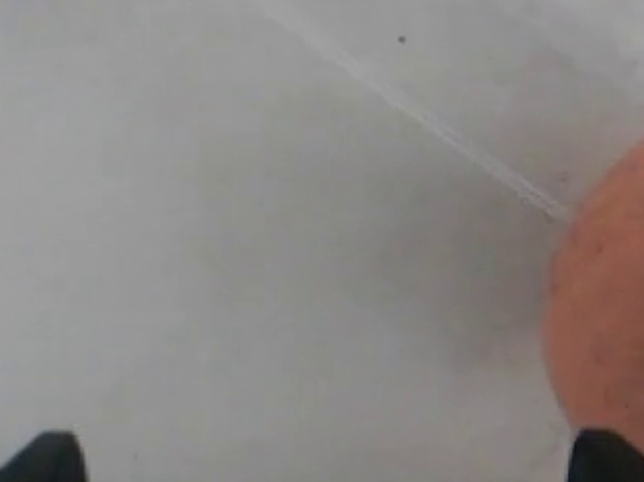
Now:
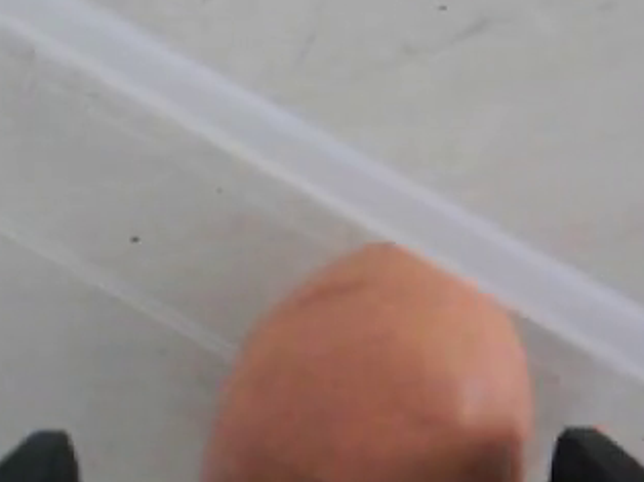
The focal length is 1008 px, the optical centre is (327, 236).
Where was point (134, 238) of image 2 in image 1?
[463, 84]
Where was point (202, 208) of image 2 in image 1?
[531, 63]
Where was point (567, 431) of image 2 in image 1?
on the gripper
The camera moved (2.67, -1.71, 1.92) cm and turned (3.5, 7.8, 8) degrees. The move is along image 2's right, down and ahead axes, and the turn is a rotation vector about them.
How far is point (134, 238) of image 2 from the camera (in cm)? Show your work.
In image 1: (463, 84)
Lens distortion: small
With the camera's turn undone = (463, 84) rotated by (-3.5, -7.8, -8) degrees = (307, 140)
Shift in x = 307 - 134 = 173 px
Pixels from centre = 307 - 327 = -20 px
Depth = (focal length × move right - pixels from centre × move ahead) / shift = (1008 × 2.67 - (-20) × 1.92) / 173 = (2691.36 - (-38.4)) / 173 = 2729.76 / 173 = 15.8 cm
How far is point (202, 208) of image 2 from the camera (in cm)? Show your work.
In image 1: (531, 63)
Lens distortion: small
With the camera's turn undone = (531, 63) rotated by (-3.5, -7.8, -8) degrees = (369, 111)
Shift in x = 369 - 202 = 167 px
Pixels from centre = 369 - 327 = 42 px
Depth = (focal length × move right - pixels from centre × move ahead) / shift = (1008 × 2.67 - 42 × 1.92) / 167 = (2691.36 - 80.64) / 167 = 2610.72 / 167 = 15.6 cm
